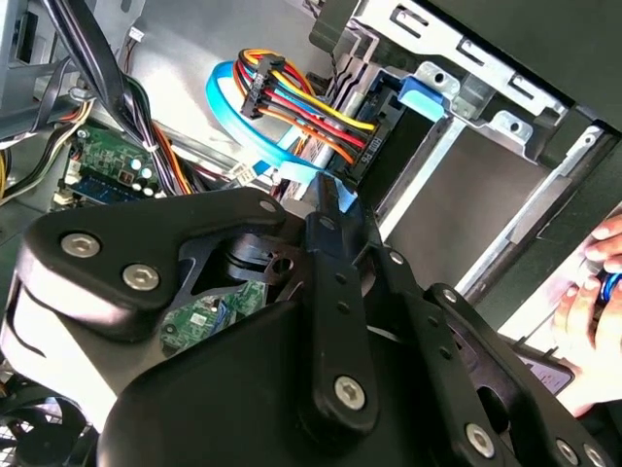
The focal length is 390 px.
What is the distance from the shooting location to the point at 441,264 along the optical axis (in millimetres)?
224

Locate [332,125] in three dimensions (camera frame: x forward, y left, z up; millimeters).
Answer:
(148, -9, 41)

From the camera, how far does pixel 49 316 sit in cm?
6.6

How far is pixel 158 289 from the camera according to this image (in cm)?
6.9

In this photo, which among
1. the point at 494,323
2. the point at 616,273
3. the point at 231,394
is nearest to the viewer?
the point at 231,394

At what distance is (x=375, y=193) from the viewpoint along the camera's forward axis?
0.164 metres

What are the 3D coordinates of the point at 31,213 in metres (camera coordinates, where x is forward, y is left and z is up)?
(0.314, 0.230, 0.015)

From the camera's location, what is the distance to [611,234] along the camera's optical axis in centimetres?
34.4

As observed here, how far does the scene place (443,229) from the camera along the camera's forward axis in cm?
23.8

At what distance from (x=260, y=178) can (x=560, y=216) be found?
0.185 metres

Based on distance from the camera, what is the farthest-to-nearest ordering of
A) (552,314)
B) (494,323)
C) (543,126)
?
(552,314), (494,323), (543,126)

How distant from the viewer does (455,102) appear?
14.7 cm

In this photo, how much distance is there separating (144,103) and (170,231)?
172 millimetres

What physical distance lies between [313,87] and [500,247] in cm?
15.9

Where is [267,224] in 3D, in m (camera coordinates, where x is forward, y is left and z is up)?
(0.105, 0.011, 0.002)

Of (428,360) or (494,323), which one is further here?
(494,323)

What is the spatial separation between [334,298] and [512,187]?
0.467 feet

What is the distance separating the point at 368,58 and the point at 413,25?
5.2 cm

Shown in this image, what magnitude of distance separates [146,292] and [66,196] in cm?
27.5

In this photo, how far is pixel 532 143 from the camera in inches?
5.71

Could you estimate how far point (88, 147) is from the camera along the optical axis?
0.289 m

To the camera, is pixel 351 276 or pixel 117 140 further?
pixel 117 140
